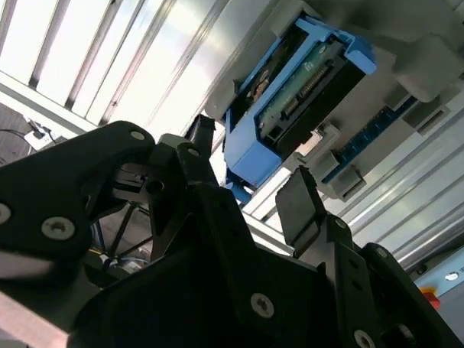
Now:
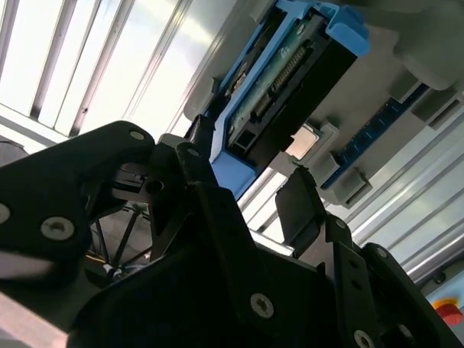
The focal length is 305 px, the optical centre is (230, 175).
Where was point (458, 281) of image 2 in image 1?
[436, 272]
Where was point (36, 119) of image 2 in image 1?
[69, 109]
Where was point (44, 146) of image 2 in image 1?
[74, 134]
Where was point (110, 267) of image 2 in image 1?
[106, 257]
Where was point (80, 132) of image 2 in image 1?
[109, 123]
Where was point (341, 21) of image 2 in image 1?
[356, 48]
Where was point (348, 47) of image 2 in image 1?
[360, 67]
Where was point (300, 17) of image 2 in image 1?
[322, 40]
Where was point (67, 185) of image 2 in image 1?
on the gripper
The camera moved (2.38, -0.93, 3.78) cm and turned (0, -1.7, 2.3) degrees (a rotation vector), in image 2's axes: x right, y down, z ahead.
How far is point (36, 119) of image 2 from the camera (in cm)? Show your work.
Match in image 1: (69, 109)
Lens distortion: small
Corrected for the turn = (69, 109) rotated by (0, 1.7, -2.3) degrees = (78, 116)
Parallax in x = 78 − 36 = 42 px
Pixels from centre = 78 − 230 = -152 px
Depth = (focal length × move right − pixels from centre × move ahead) / parallax = (305 × 2.38 − (-152) × 3.78) / 42 = (725.9 − (-574.56)) / 42 = 1300.46 / 42 = 31.0 cm
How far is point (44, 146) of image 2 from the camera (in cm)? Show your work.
Match in image 1: (74, 134)
Lens distortion: small
Corrected for the turn = (74, 134) rotated by (0, 1.7, -2.3) degrees = (84, 141)
Parallax in x = 84 − 44 = 40 px
Pixels from centre = 84 − 230 = -146 px
Depth = (focal length × move right − pixels from centre × move ahead) / parallax = (305 × 2.38 − (-146) × 3.78) / 40 = (725.9 − (-551.88)) / 40 = 1277.78 / 40 = 31.9 cm
